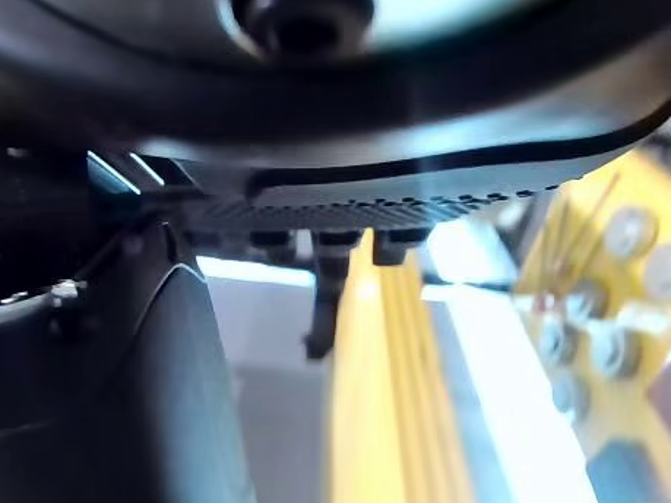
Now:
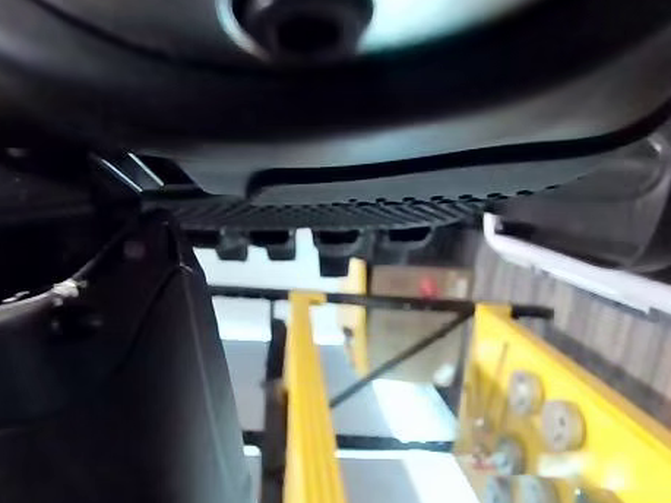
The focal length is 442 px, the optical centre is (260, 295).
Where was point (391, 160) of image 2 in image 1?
on the gripper
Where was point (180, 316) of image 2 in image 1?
on the gripper
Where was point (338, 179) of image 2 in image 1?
on the gripper
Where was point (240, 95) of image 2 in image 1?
on the gripper
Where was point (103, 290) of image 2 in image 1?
on the gripper
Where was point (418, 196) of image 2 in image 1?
on the gripper
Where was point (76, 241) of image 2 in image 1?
on the gripper
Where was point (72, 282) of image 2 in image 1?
on the gripper
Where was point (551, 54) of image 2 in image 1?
on the gripper
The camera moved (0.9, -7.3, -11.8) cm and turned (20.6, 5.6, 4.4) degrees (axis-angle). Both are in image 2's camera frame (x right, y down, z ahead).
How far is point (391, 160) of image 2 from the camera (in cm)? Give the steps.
In image 1: it moves with the camera, so can't triangulate
Depth by eye: about 6.2 cm
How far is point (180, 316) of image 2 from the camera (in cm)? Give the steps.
In image 1: it moves with the camera, so can't triangulate
Depth by eye: about 6.5 cm
